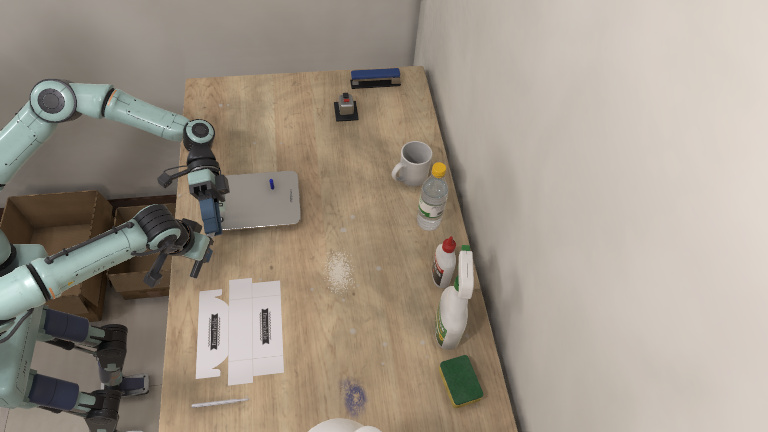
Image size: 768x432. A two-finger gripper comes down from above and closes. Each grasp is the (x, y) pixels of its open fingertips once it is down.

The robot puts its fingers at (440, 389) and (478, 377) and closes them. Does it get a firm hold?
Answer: Yes

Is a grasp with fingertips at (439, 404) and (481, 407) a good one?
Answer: No

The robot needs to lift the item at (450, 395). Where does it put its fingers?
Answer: [[443, 398], [483, 388]]

